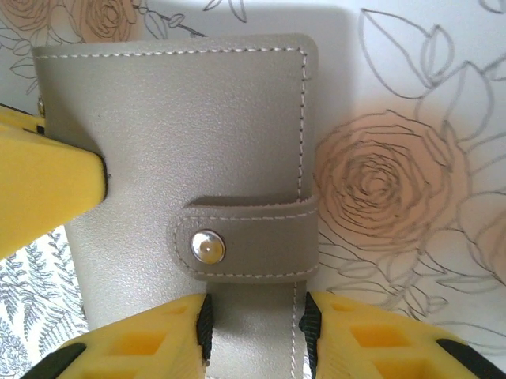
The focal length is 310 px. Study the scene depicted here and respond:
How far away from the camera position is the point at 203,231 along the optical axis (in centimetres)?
8.1

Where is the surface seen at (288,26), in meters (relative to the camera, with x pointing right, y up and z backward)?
(0.009, 0.044, -0.084)

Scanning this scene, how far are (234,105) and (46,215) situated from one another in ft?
0.181

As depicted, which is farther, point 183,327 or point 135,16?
point 135,16

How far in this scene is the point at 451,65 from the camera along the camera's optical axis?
0.236ft

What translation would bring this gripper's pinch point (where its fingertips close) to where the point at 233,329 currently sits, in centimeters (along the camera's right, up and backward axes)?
(-0.8, -0.8, -0.1)

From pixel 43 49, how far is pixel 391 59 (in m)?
0.090

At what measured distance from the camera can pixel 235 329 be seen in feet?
0.309

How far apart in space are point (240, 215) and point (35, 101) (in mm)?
109

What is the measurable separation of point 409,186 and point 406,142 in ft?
0.038

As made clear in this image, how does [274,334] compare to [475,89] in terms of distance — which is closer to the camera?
[475,89]

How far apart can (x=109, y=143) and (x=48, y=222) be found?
2.6 centimetres

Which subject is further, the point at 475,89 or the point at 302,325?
the point at 302,325

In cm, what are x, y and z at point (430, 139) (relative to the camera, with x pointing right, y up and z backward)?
(4.4, 1.3, -7.7)

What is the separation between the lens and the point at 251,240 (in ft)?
0.261

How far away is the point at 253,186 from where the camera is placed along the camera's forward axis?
0.080 m

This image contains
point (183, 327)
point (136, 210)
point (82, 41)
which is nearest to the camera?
point (183, 327)

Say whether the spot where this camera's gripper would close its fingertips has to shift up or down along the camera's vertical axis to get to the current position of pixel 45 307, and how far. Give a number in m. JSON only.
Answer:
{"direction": "down", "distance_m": 0.025}

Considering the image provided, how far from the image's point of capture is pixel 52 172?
0.077 metres

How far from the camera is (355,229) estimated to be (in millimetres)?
89

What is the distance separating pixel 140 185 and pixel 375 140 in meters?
0.065

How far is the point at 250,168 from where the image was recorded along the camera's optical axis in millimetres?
79

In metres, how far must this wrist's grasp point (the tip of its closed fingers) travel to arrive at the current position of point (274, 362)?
0.020

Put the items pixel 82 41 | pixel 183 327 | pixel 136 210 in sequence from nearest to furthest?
pixel 183 327 < pixel 136 210 < pixel 82 41

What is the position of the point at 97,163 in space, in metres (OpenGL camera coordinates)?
(-0.045, 0.007, -0.087)

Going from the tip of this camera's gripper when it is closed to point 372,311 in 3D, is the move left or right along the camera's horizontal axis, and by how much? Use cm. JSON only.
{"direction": "right", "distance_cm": 2.7}

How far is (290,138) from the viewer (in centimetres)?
7.5
